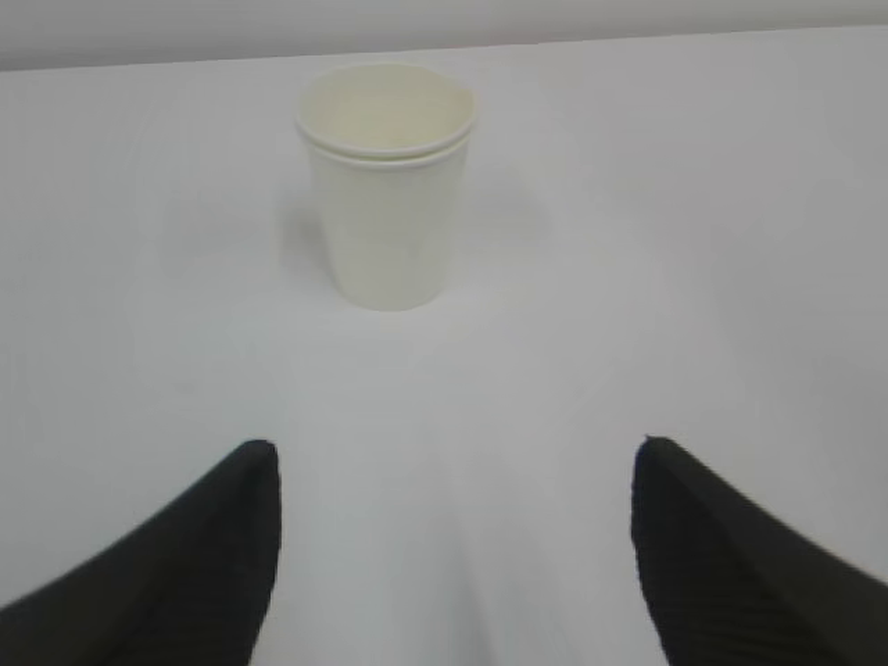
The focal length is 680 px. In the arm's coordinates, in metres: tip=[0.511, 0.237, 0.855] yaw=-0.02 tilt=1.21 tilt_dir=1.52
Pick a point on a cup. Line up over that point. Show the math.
Cup: at (389, 181)
Going straight down, the gripper lands: below the picture
Error right in the picture ≈ -0.022 m
Error up in the picture ≈ 0.152 m
Picture right, in the arm's axes = (cos(yaw), sin(yaw)) = (cos(-0.02), sin(-0.02)) = (1.000, -0.020)
Picture up, in the arm's axes = (-sin(yaw), cos(yaw)) = (0.020, 1.000)
Move = error right × picture right + error up × picture up = -0.022 × (1.000, -0.020) + 0.152 × (0.020, 1.000) = (-0.019, 0.152) m
Goal = tip + move = (0.511, 0.237) + (-0.019, 0.152) = (0.492, 0.389) m
Distance to move = √((-0.019)² + 0.152²) = 0.153 m
Already lined up (within 0.02 m)? 0.153 ≥ 0.02, so no
